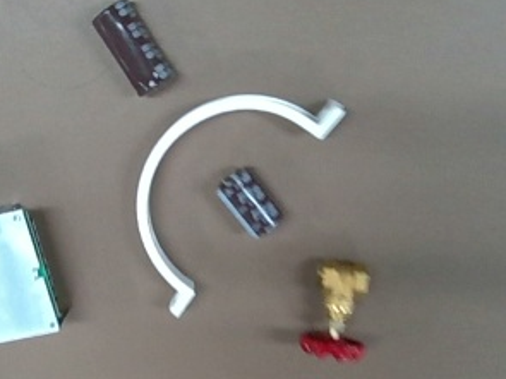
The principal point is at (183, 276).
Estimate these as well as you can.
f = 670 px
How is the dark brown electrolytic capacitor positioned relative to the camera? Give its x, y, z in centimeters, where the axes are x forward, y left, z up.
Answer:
(44.9, 4.4, 17.1)
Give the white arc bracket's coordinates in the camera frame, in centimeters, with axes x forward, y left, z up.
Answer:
(47.0, -9.7, 10.8)
